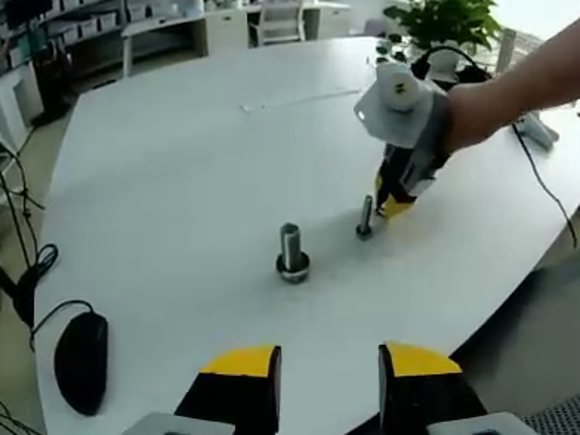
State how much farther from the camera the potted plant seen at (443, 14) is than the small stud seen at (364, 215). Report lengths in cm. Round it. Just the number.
36
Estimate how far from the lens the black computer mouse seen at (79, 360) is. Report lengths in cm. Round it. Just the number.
23
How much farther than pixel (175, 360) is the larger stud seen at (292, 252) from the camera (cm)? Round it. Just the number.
5
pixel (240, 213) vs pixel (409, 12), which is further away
pixel (409, 12)
